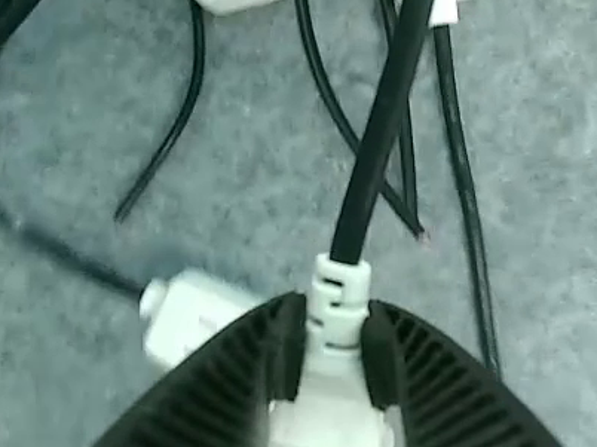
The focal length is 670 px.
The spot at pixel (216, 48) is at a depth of 232 mm.
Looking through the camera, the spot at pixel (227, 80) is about 233 mm away.
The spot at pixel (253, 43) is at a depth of 230 mm.
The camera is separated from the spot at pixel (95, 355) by 254 mm.
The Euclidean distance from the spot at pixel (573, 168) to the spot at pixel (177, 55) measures 141 mm.
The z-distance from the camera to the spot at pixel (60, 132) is 244 mm.
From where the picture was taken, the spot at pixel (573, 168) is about 218 mm away.
